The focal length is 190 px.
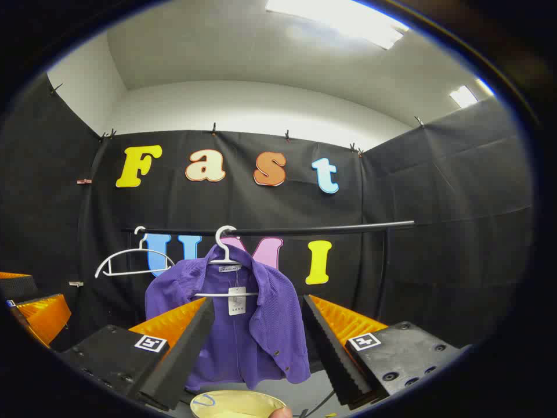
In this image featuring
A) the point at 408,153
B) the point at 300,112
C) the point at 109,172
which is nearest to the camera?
the point at 109,172

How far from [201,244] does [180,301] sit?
0.60 m

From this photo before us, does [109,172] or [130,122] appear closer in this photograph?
[109,172]

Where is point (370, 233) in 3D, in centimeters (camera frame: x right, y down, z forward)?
(62.9, 17.9, 114.1)

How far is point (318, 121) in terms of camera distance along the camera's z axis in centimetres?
154.0

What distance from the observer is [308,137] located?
1.25 metres

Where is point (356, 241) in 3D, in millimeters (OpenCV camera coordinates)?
(522, 240, 1136)

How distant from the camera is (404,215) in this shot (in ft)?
3.08

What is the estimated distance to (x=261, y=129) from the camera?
1.25m

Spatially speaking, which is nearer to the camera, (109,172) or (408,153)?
(109,172)

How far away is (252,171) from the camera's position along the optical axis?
102.2 cm

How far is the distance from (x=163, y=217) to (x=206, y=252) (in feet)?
0.99

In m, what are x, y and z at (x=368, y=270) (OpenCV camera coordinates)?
(0.611, 0.449, 1.067)

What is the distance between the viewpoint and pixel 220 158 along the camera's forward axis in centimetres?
97.9

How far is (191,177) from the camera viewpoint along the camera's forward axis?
0.91m

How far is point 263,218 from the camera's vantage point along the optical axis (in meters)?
0.98

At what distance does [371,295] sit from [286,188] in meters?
0.95

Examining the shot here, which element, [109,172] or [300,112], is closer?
[109,172]

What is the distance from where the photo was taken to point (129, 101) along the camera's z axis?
3.458 ft

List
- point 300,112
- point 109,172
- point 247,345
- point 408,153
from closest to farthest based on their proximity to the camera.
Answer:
point 247,345, point 109,172, point 408,153, point 300,112

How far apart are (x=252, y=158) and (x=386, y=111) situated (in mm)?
2140

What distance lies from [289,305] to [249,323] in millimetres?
123

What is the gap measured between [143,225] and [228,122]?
1064 mm
